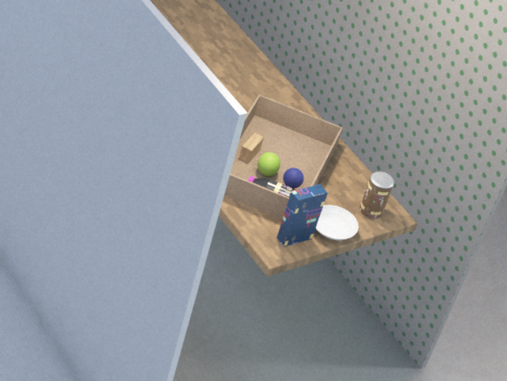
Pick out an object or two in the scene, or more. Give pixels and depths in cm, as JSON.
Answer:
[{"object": "ball", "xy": [293, 178], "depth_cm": 387.3}, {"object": "box", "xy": [302, 215], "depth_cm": 372.3}]

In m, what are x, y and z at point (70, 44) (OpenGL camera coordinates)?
(-0.483, 0.386, -3.791)

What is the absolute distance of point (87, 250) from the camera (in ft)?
13.098

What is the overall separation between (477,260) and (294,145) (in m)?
1.211

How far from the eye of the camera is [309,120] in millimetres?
4110

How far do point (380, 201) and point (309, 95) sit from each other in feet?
3.085

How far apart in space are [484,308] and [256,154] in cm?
124.2

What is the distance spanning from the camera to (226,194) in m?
3.873

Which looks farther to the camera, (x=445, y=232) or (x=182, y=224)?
(x=445, y=232)

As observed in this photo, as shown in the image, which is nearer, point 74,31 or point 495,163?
point 74,31

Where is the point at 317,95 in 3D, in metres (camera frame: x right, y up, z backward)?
(0.210, 0.311, -4.717)

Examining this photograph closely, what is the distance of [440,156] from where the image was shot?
4.271 metres

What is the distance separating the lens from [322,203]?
3.735 meters

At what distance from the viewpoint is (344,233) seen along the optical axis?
12.672 ft

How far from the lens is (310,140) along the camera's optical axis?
4.132m

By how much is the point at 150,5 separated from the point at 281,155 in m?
0.787

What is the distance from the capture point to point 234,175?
3.830 metres
